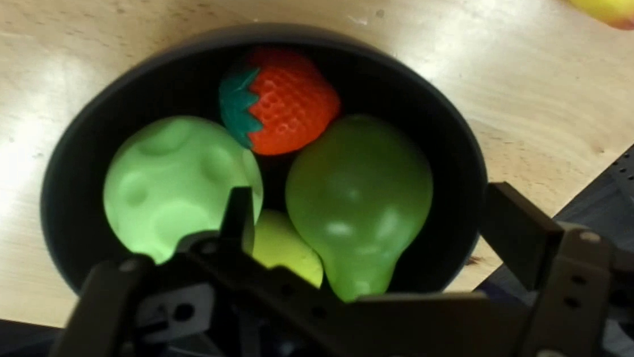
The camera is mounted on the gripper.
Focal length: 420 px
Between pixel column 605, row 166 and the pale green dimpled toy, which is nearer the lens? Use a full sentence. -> The nearer to the camera, of the pale green dimpled toy and pixel column 605, row 166, is the pale green dimpled toy.
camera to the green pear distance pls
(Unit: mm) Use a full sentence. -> Looking through the camera, the green pear is about 164 mm away.
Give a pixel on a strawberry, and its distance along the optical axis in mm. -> column 289, row 102, 151 mm
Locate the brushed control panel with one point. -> I'd need a view that shows the brushed control panel, and this one doesn't.
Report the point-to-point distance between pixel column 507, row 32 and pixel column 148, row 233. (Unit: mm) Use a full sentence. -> The real-world distance between pixel column 507, row 32 and pixel column 148, row 233 is approximately 172 mm.
